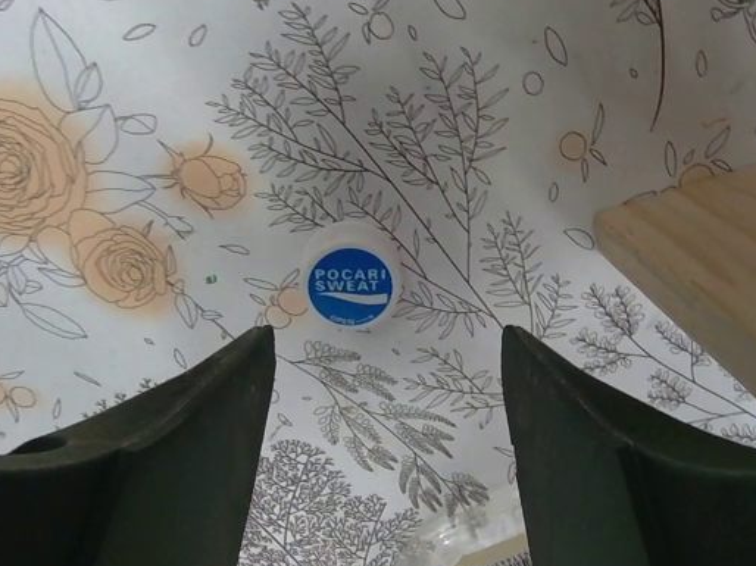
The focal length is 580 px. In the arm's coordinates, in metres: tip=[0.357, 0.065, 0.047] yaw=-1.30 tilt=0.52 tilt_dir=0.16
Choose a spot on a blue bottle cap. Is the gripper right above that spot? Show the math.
Blue bottle cap: pixel (350, 281)
Going straight down, the gripper lands at: (382, 305)
Error right in the picture ~ -0.009 m
Error up in the picture ~ 0.008 m
Picture right, in the arm's axes = (cos(yaw), sin(yaw)) = (cos(-1.30), sin(-1.30)) = (0.267, -0.964)
Picture up, in the arm's axes = (-sin(yaw), cos(yaw)) = (0.964, 0.267)
Move = error right * picture right + error up * picture up = -0.009 * (0.267, -0.964) + 0.008 * (0.964, 0.267) = (0.005, 0.011) m
Target = tip + move = (0.357, 0.065) + (0.005, 0.011) = (0.362, 0.076) m
Length of the move = sqrt(0.005**2 + 0.011**2) = 0.012 m
Lined up (within 0.02 m)? 0.012 < 0.02, so yes
